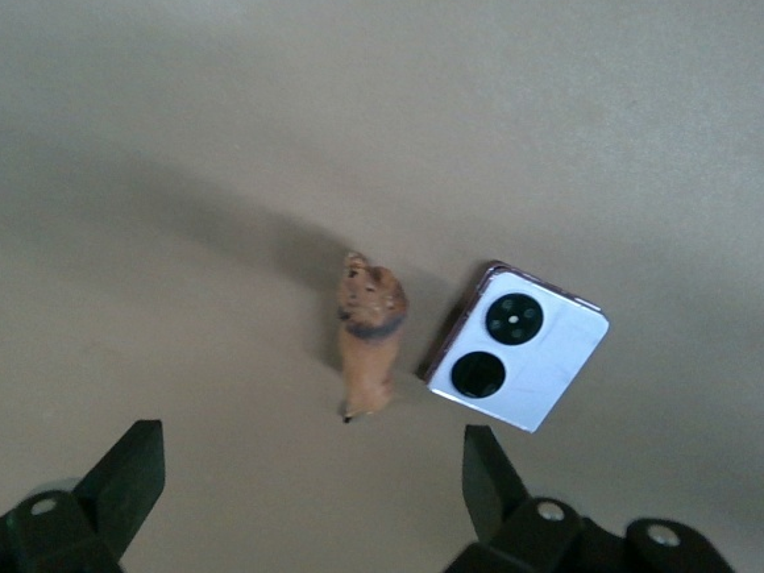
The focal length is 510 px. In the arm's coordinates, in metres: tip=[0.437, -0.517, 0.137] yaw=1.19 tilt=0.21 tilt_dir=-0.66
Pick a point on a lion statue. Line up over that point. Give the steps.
Lion statue: pixel (369, 336)
Spot straight below the gripper: (335, 337)
Gap right in the image ~ 0.016 m
Gap up in the image ~ 0.008 m
Image right, in the arm's axes = (cos(yaw), sin(yaw)) = (cos(1.19), sin(1.19)) = (0.372, 0.928)
Image up, in the arm's axes = (-sin(yaw), cos(yaw)) = (-0.928, 0.372)
Move = gap right * image right + gap up * image up = 0.016 * (0.372, 0.928) + 0.008 * (-0.928, 0.372) = (-0.001, 0.018) m
New position = tip + move = (0.437, -0.517) + (-0.001, 0.018) = (0.436, -0.499) m
Distance to move = sqrt((-0.001)**2 + 0.018**2) = 0.018 m
Lined up already (within 0.02 m)? 0.018 < 0.02, so yes
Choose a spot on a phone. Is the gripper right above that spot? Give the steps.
Phone: pixel (517, 349)
Spot straight below the gripper: (335, 337)
Gap right in the image ~ 0.096 m
Gap up in the image ~ -0.022 m
Image right, in the arm's axes = (cos(yaw), sin(yaw)) = (cos(1.19), sin(1.19)) = (0.372, 0.928)
Image up, in the arm's axes = (-sin(yaw), cos(yaw)) = (-0.928, 0.372)
Move = gap right * image right + gap up * image up = 0.096 * (0.372, 0.928) + (-0.022) * (-0.928, 0.372) = (0.056, 0.081) m
New position = tip + move = (0.437, -0.517) + (0.056, 0.081) = (0.493, -0.436) m
Distance to move = sqrt(0.056**2 + 0.081**2) = 0.098 m
Lined up (within 0.02 m)? 0.098 >= 0.02, so no
